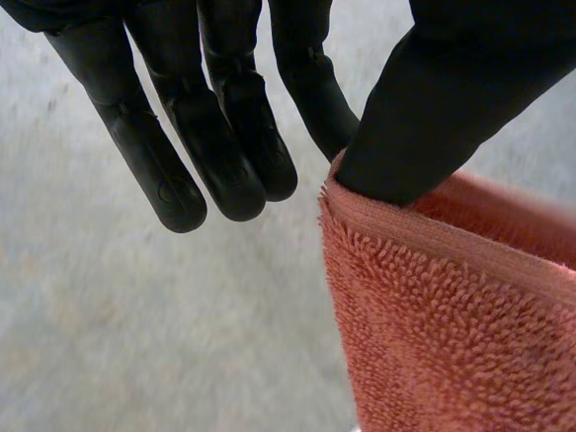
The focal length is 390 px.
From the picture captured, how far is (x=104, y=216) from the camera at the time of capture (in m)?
0.660

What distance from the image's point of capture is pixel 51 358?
592 millimetres

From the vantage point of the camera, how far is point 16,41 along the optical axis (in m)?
0.683

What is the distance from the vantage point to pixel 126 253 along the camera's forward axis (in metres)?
0.657

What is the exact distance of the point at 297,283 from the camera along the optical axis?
28.80 inches

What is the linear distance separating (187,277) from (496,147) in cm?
78.8

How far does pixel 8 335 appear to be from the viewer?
0.582 meters

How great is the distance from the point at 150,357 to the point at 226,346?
126mm

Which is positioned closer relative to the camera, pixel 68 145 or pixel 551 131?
pixel 68 145

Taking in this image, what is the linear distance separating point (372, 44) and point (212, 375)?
78.7 cm

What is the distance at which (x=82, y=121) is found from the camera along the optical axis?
0.685 m

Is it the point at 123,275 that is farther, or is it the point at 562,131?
the point at 562,131

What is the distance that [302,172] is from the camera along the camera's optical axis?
0.786 meters

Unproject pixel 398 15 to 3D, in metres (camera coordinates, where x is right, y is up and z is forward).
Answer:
(0.270, 0.489, 0.952)

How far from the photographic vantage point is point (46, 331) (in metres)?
0.598

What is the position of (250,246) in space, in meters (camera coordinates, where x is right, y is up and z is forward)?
(-0.070, -0.057, 0.721)

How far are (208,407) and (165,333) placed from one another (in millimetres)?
144

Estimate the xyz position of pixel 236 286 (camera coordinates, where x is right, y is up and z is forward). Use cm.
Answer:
(-9.3, -12.7, 69.8)

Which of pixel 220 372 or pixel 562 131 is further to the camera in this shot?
pixel 562 131

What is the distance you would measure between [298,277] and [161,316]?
0.838 feet

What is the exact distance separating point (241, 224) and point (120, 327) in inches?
10.65
